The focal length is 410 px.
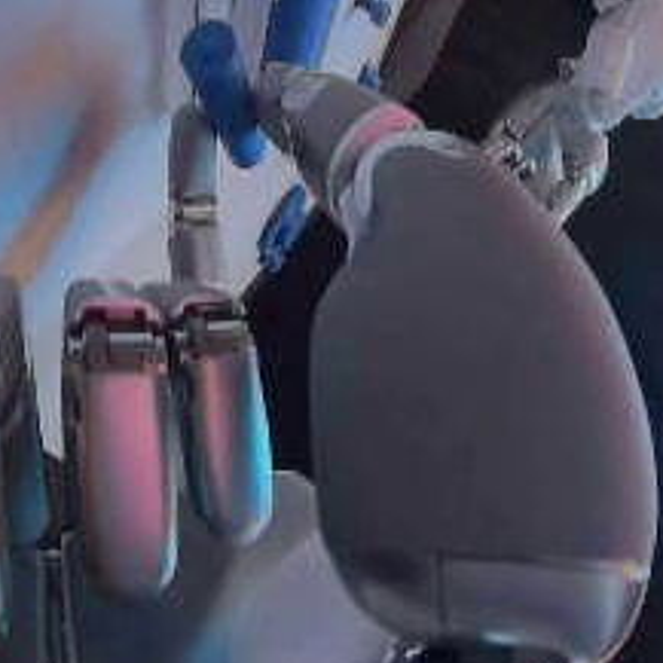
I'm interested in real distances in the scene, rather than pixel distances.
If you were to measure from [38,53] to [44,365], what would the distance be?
0.124 m

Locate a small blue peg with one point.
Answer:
[224,90]

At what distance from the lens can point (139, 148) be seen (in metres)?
0.136

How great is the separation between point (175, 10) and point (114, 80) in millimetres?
26

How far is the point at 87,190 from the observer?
0.124 metres

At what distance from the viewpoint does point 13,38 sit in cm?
6.7

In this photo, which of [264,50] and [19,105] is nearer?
[19,105]

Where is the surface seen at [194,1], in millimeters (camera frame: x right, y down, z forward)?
(-39, -77, 99)

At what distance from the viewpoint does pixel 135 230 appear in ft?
0.549

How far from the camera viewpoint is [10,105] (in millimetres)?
77

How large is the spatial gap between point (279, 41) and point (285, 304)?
0.416 metres

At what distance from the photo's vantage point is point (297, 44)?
136 mm

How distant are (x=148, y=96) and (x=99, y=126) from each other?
0.021 m

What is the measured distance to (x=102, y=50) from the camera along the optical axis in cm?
9.4

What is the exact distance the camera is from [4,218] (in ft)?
0.315

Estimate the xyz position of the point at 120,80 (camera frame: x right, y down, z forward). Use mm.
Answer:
(-66, -62, 107)
